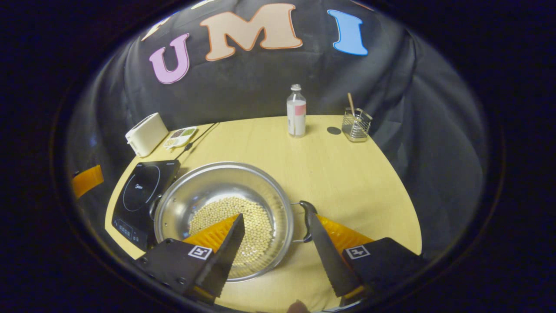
the spot at pixel (339, 134) z distance from camera: 47 centimetres.
the spot at pixel (282, 140) distance from viewpoint: 46 centimetres.
farther one between the spot at pixel (329, 233) and the spot at pixel (372, 176): The spot at pixel (372, 176).
3D dist the spot at pixel (372, 176) to the spot at pixel (329, 233): 31 centimetres.
